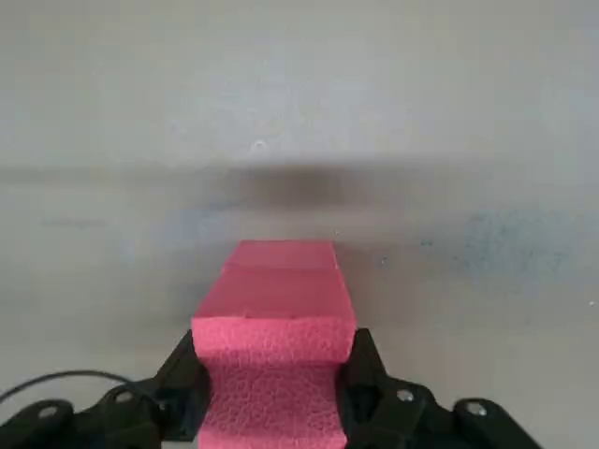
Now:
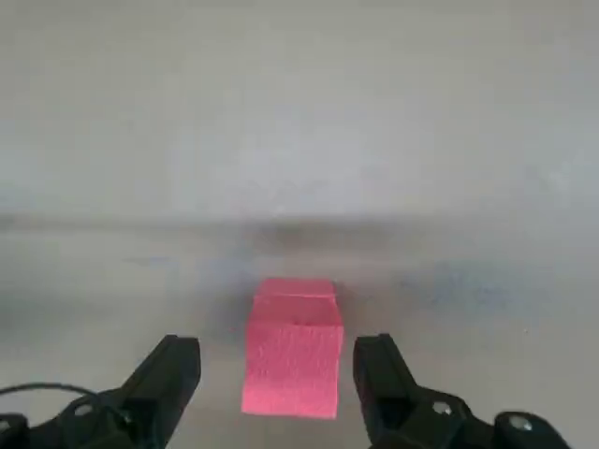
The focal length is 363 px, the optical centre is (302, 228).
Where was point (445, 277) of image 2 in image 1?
[491, 232]
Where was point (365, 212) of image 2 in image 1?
[380, 143]
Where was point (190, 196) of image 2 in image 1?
[126, 127]
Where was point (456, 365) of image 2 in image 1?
[499, 346]
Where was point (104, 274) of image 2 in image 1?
[18, 242]
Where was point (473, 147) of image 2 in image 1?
[542, 38]
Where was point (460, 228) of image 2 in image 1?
[515, 163]
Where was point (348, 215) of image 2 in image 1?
[356, 148]
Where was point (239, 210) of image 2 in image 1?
[198, 145]
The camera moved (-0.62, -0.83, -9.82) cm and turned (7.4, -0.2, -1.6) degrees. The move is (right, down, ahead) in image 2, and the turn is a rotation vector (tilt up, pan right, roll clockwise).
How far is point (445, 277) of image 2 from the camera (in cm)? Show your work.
In image 1: (491, 232)
Lens distortion: small
Without the rotation = (491, 232) rotated by (-7.4, 0.2, 1.6) degrees = (494, 285)
Disparity in x = 494 - 445 = 49 px
Pixels from centre = 494 - 302 = 192 px
Depth = (focal length * move right - pixels from centre * move ahead) / disparity = (363 * (-0.62) - 192 * (-9.82)) / 49 = (-225.06 - (-1885.44)) / 49 = 1660.38 / 49 = 33.9 cm
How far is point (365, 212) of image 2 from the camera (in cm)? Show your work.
In image 1: (380, 143)
Lens distortion: small
Without the rotation = (380, 143) rotated by (-7.4, 0.2, 1.6) degrees = (381, 193)
Disparity in y = 193 - 212 = -19 px
Pixels from centre = 193 - 228 = -35 px
Depth = (focal length * move down - pixels from centre * move ahead) / disparity = (363 * (-0.83) - (-35) * (-9.82)) / (-19) = (-301.29 - 343.7) / (-19) = -644.99 / (-19) = 33.9 cm
